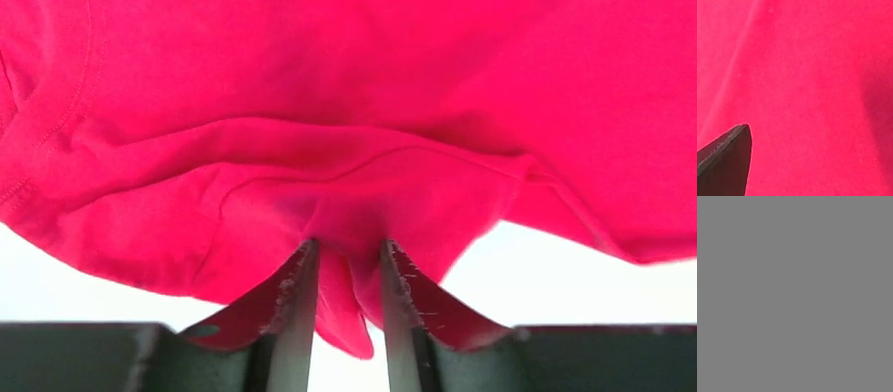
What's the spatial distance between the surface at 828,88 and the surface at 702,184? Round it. around 5 in
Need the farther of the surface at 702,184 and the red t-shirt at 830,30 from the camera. the red t-shirt at 830,30
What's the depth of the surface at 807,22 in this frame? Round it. around 9 in
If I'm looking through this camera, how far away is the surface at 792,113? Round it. around 10 in
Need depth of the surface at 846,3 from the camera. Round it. around 9 in
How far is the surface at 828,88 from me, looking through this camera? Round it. around 9 in
